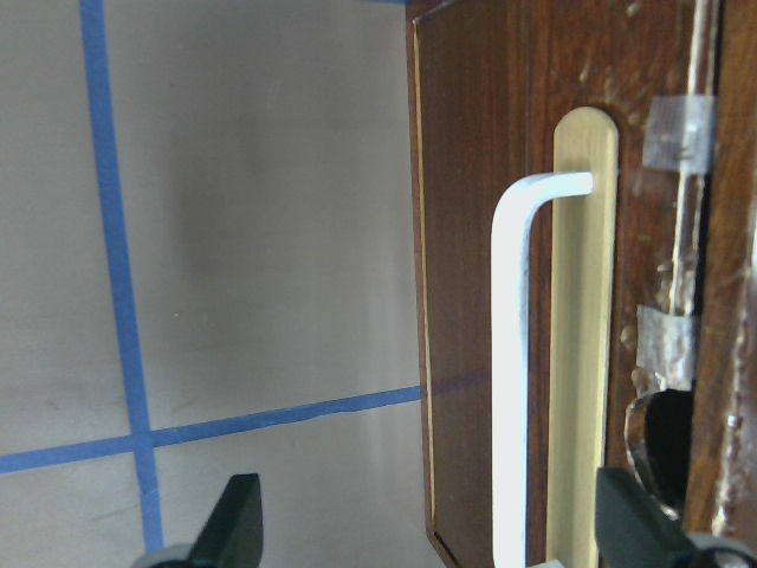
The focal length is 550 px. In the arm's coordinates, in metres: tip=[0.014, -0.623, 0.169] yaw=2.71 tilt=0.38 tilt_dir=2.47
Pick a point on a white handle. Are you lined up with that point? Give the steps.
White handle: at (532, 192)
Where the gripper would land: (295, 330)
Offset right in the image: about 0.047 m
Offset up in the image: about 0.082 m
Image right, in the arm's axes = (cos(yaw), sin(yaw)) = (cos(2.71), sin(2.71)) = (-0.908, 0.418)
Image up, in the arm's axes = (-sin(yaw), cos(yaw)) = (-0.418, -0.908)
Move = offset right * image right + offset up * image up = 0.047 * (-0.908, 0.418) + 0.082 * (-0.418, -0.908) = (-0.077, -0.055) m
Goal = tip + move = (0.014, -0.623) + (-0.077, -0.055) = (-0.063, -0.678) m
Length of the move = sqrt((-0.077)^2 + (-0.055)^2) = 0.095 m
Lined up (within 0.02 m)? 0.095 >= 0.02, so no
